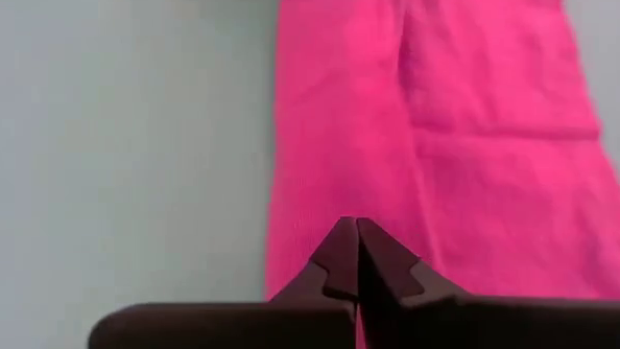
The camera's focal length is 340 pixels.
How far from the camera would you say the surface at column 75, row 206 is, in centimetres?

17.4 centimetres.

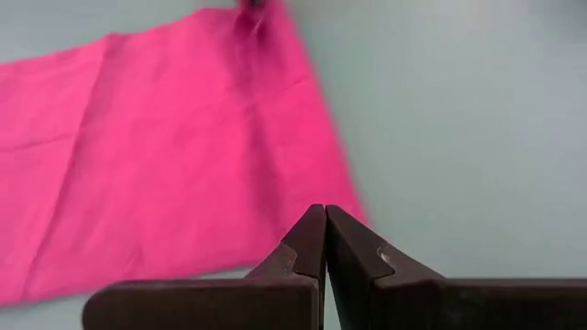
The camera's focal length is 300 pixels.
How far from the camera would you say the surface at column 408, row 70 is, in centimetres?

22.5 centimetres.

